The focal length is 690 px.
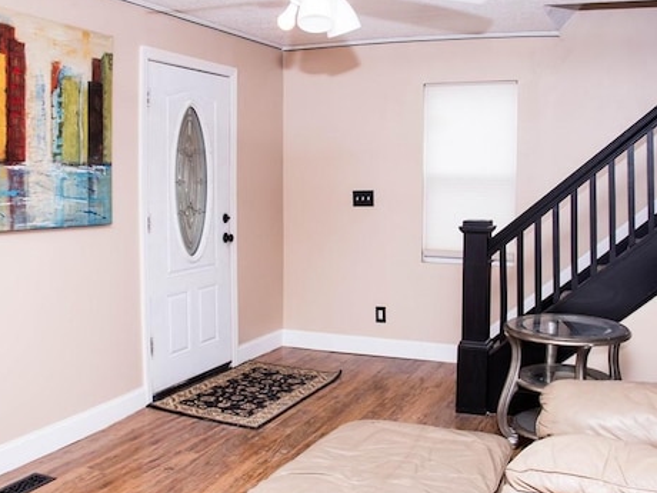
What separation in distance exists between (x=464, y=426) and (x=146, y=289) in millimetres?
1996

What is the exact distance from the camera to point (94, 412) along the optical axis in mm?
3804

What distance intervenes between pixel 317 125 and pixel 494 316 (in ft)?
6.53

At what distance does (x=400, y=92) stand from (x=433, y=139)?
0.43m

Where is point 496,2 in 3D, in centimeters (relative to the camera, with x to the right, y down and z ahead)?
(96, -140, 393)

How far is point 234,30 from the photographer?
4.75m

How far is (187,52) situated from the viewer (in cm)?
439

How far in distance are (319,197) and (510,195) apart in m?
1.48

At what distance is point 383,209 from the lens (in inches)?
207

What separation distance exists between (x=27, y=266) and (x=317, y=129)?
2.64 metres

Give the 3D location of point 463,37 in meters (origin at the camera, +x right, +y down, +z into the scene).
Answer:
(0.96, -1.48, 4.88)

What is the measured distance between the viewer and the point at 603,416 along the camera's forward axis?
92.0 inches

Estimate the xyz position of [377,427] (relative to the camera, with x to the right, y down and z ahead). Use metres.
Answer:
(0.20, 0.72, 2.75)

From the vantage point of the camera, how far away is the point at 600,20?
4550 mm

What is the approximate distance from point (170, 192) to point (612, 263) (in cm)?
261

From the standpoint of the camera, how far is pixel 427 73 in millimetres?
5030

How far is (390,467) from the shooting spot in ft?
7.74

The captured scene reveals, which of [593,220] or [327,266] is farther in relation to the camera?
[327,266]

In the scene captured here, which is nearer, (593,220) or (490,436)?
(490,436)

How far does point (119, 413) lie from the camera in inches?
156

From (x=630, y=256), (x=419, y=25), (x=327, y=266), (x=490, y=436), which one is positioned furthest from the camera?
(x=327, y=266)

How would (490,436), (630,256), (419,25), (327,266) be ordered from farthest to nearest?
(327,266) → (419,25) → (630,256) → (490,436)
